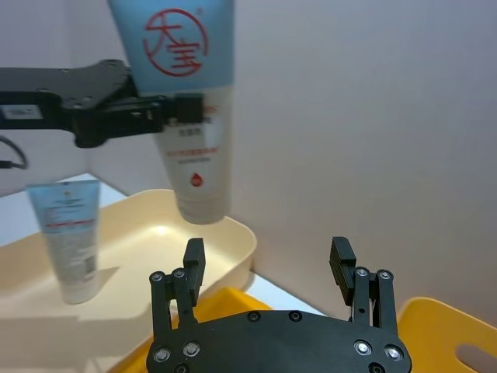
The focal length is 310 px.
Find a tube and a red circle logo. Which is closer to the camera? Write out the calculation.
Tube: at (66, 206), depth ≈ 36.9 cm
Red circle logo: at (175, 43), depth ≈ 16.9 cm
Depths: 16.9 < 36.9
Answer: red circle logo
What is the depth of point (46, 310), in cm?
40.6
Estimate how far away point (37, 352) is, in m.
0.36
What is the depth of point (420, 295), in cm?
35.3
